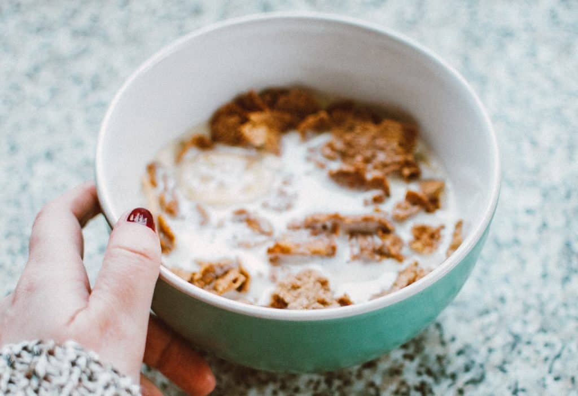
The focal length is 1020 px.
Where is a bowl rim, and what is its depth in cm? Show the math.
Location: (323, 312)
Edges: (98, 135), (491, 216)
Apparent size = sqrt((491 - 98)^2 + (216 - 135)^2) = 401 px
Physical size ≈ 12.7 cm
Distance = focal length * physical size / apparent size = 1020 * 12.7 / 401 = 32.3 cm
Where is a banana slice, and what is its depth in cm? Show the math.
Location: (226, 177)
Edges: (178, 179), (273, 174)
Apparent size = sqrt((273 - 178)^2 + (179 - 174)^2) = 95 px
Physical size ≈ 3.6 cm
Distance = focal length * physical size / apparent size = 1020 * 3.6 / 95 = 38.7 cm
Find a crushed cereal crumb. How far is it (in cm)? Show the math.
Location: (306, 293)
Edges: (273, 291), (348, 297)
Apparent size = sqrt((348 - 273)^2 + (297 - 291)^2) = 75 px
Physical size ≈ 2.5 cm
Distance = focal length * physical size / apparent size = 1020 * 2.5 / 75 = 34.0 cm
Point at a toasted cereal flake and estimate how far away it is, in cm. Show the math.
Location: (344, 223)
Edges: (288, 226), (390, 223)
Apparent size = sqrt((390 - 288)^2 + (226 - 223)^2) = 102 px
Physical size ≈ 3.7 cm
Distance = focal length * physical size / apparent size = 1020 * 3.7 / 102 = 37.0 cm
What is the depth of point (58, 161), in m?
0.430
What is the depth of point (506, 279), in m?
0.391
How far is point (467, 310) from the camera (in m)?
0.380
